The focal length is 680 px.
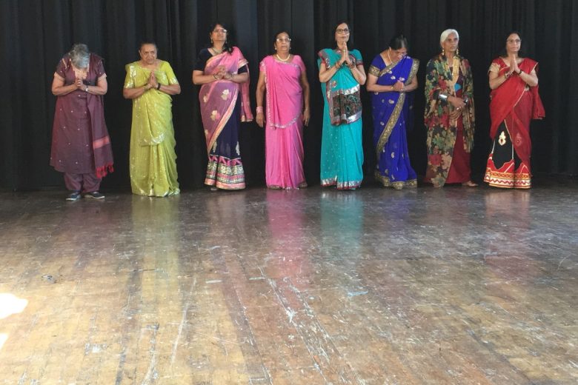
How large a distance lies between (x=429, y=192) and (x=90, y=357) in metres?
3.93

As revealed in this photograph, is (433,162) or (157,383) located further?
(433,162)

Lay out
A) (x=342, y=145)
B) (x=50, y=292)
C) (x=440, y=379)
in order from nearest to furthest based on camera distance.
(x=440, y=379) → (x=50, y=292) → (x=342, y=145)

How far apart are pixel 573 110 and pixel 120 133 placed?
14.3 ft

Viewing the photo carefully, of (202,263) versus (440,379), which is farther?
(202,263)

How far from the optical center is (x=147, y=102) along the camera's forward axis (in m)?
5.79

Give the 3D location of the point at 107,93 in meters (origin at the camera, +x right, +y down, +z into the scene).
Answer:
(-1.64, -0.90, 6.20)

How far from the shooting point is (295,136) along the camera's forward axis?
6094 mm

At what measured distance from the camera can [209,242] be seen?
4.00 metres

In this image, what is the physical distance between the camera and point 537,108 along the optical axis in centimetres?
591

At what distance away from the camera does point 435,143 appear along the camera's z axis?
611 centimetres

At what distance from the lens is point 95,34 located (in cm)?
613

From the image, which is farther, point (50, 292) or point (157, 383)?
point (50, 292)

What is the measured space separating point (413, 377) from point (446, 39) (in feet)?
14.4

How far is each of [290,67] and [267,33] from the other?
1.97 ft

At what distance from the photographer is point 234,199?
557 cm

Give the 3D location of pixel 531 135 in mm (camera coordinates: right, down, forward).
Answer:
(2433, -568, 6859)

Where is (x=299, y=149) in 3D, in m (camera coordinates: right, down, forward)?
(0.09, -0.38, 6.12)

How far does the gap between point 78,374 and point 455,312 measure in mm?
1445

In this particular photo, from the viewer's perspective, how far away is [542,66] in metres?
6.75

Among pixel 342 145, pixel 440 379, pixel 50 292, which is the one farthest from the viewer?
pixel 342 145

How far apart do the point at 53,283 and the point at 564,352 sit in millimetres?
2229

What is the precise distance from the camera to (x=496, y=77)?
5906 millimetres
